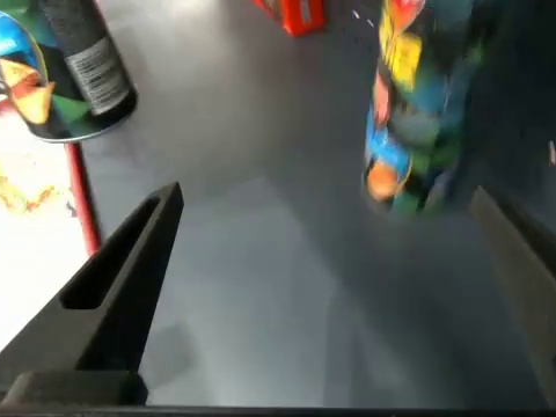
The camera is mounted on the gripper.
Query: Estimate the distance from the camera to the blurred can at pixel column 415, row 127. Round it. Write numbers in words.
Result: twenty-two centimetres
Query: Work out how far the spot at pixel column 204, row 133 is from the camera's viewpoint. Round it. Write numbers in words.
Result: thirty-seven centimetres
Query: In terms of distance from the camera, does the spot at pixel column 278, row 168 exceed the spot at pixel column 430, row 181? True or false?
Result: true
